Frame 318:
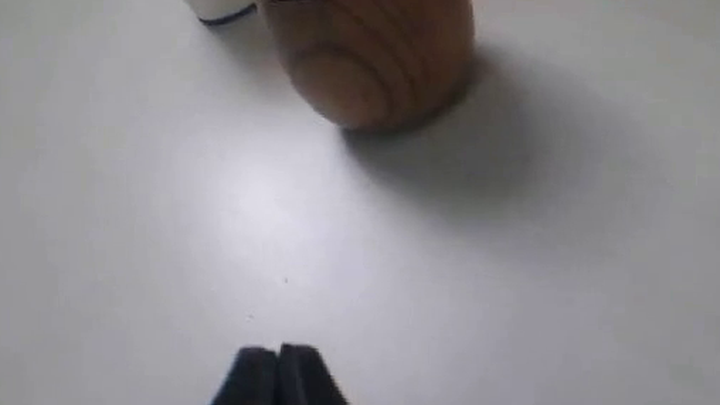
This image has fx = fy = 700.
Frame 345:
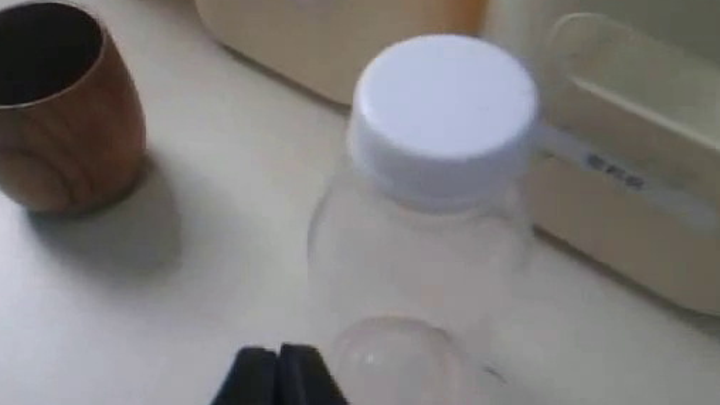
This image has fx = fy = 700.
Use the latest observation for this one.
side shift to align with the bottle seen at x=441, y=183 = Right 0.034 m.
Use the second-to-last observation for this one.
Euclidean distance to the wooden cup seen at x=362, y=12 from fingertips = 0.147 m.
